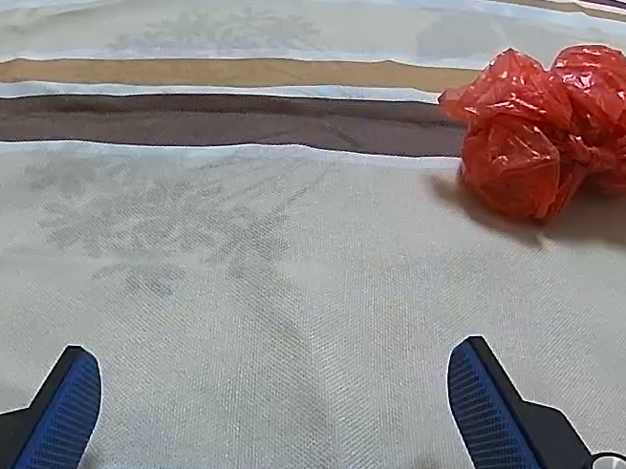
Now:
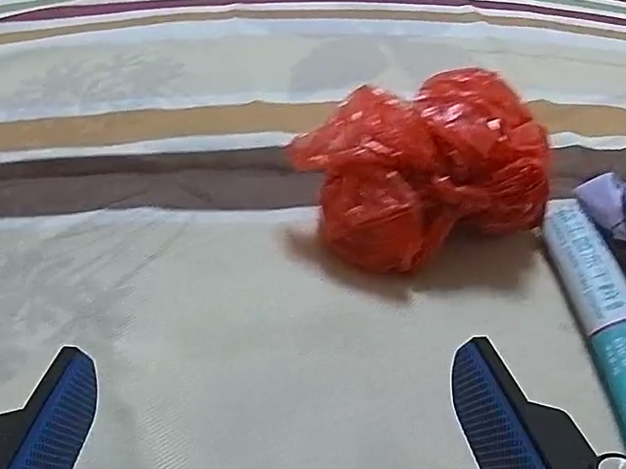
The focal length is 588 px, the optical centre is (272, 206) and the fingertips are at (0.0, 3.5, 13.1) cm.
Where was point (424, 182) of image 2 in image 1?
[562, 139]
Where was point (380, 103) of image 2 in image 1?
[525, 66]
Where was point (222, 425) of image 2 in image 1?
[383, 343]
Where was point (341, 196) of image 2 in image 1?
[489, 145]
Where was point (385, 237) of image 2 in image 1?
[526, 185]
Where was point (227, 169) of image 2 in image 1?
[369, 118]
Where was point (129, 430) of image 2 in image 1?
[293, 346]
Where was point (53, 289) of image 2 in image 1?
[206, 214]
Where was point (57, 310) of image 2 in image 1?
[212, 233]
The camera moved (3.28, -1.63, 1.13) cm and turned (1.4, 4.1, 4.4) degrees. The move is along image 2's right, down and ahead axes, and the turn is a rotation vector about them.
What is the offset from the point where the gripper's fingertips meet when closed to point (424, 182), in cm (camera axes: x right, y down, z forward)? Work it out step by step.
Match in image 1: (562, 139)
Lens distortion: too large to triangulate
Depth by eye ≈ 15.9 cm
Right of the camera = (x - centre x) × depth / focal length = (424 - 272) × 15.9 / 588 = 4.1 cm
Down from the camera = (y - centre y) × depth / focal length = (182 - 206) × 15.9 / 588 = -0.6 cm
Offset = (right, down, depth) - fingertips = (4.1, -0.6, 15.9) - (0.0, 3.5, 13.1) = (4.1, -4.1, 2.8) cm
Is that point where the fingertips would close? no
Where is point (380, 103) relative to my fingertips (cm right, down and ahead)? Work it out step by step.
Match in image 1: (525, 66)
Lens distortion: too large to triangulate
Depth by eye ≈ 16.5 cm
Right of the camera = (x - centre x) × depth / focal length = (380 - 272) × 16.5 / 588 = 3.0 cm
Down from the camera = (y - centre y) × depth / focal length = (103 - 206) × 16.5 / 588 = -2.9 cm
Offset = (right, down, depth) - fingertips = (3.0, -2.9, 16.5) - (0.0, 3.5, 13.1) = (3.0, -6.4, 3.4) cm
Is that point where the fingertips would close? no
